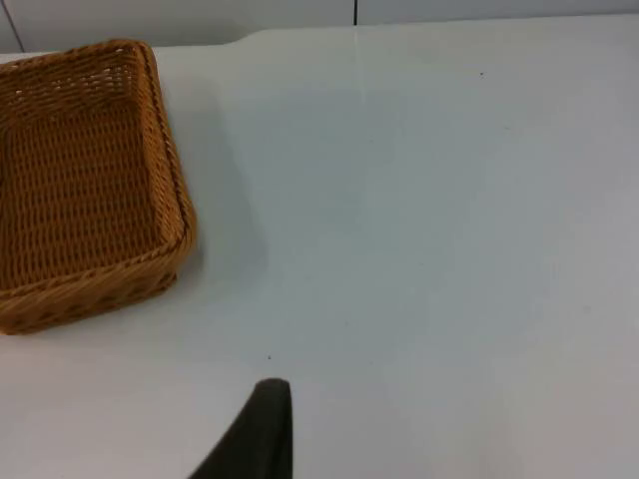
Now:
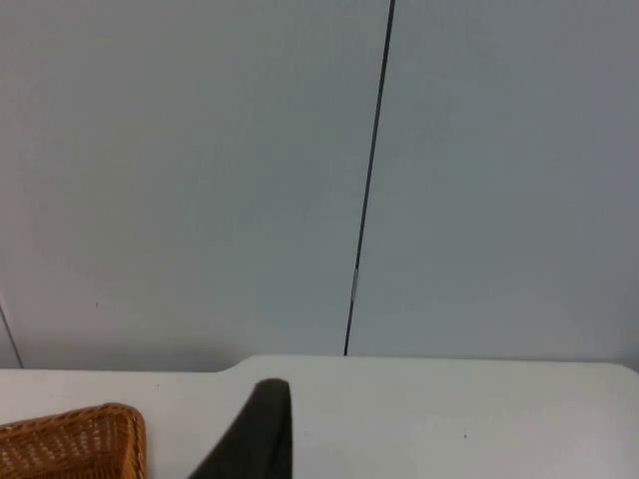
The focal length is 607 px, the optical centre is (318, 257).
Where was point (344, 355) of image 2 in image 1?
[354, 25]
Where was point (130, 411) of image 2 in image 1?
[137, 42]
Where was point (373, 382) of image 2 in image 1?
[386, 44]
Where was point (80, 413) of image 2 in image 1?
[87, 47]
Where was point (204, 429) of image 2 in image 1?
[216, 85]
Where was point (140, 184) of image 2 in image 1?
out of view
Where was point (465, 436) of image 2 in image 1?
[483, 76]
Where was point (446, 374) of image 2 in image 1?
[462, 34]
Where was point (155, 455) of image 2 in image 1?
[169, 105]
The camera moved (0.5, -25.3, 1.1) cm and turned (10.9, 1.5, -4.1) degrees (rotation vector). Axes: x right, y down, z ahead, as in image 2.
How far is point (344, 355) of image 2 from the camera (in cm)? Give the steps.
In image 1: (354, 25)
Lens distortion: small
Corrected for the turn = (354, 25) rotated by (-10.9, -1.5, 4.1) degrees = (348, 152)
Disparity in y = 152 - 355 = -203 px
Pixels from centre = 152 - 257 = -105 px
Depth = (focal length * move down - pixels from centre * move ahead) / disparity = (607 * (-25.3) - (-105) * 1.1) / (-203) = (-15357.1 - (-115.5)) / (-203) = -15241.6 / (-203) = 75.1 cm
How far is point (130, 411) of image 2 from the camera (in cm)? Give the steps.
In image 1: (137, 42)
Lens distortion: small
Corrected for the turn = (137, 42) rotated by (-10.9, -1.5, 4.1) degrees = (140, 152)
Disparity in y = 152 - 411 = -259 px
Pixels from centre = 152 - 257 = -105 px
Depth = (focal length * move down - pixels from centre * move ahead) / disparity = (607 * (-25.3) - (-105) * 1.1) / (-259) = (-15357.1 - (-115.5)) / (-259) = -15241.6 / (-259) = 58.8 cm
